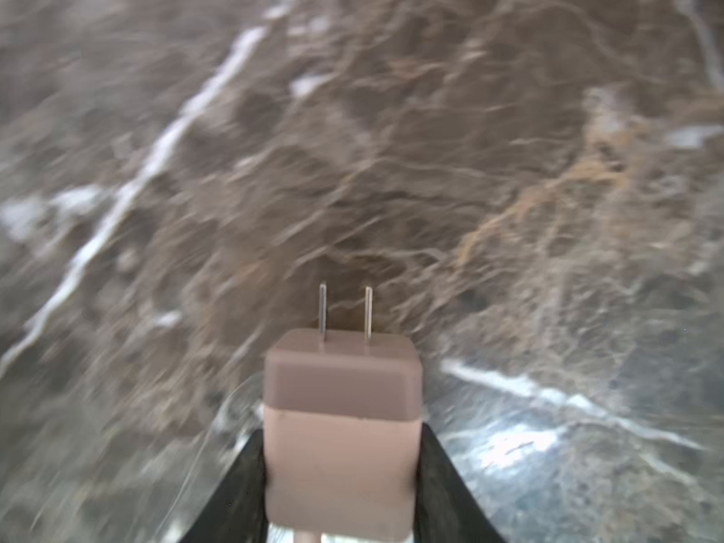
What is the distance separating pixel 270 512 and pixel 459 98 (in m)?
0.126

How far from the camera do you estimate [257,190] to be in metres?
0.106

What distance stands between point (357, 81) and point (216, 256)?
76 millimetres

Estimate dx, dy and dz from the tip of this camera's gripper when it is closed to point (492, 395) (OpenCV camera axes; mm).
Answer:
(52, -10, 13)

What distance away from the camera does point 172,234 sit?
0.109m

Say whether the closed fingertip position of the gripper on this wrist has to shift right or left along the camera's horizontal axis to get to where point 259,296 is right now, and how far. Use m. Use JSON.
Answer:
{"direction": "left", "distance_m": 0.030}

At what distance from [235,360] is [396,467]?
0.067 metres

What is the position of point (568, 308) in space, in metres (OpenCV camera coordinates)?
(0.067, 0.011, 0.105)

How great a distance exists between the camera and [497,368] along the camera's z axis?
0.107 meters

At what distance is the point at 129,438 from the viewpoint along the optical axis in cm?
11.5

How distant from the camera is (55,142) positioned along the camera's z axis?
108 millimetres

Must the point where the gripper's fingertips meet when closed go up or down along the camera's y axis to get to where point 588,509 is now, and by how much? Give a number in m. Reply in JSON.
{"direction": "down", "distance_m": 0.026}

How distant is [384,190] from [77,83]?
12.1 centimetres

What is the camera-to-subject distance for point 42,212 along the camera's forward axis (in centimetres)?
11.1

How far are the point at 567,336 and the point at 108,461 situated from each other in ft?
0.583

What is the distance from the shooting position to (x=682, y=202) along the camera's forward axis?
0.101m

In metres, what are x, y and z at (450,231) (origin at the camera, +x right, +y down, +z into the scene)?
(0.029, -0.013, 0.105)

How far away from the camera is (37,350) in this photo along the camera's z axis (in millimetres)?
115

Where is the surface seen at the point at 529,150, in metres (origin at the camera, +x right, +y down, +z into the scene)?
(0.053, -0.036, 0.102)

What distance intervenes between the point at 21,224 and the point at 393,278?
14.8cm

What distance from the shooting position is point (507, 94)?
10.1 centimetres

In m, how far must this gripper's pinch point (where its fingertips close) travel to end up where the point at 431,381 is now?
0.037
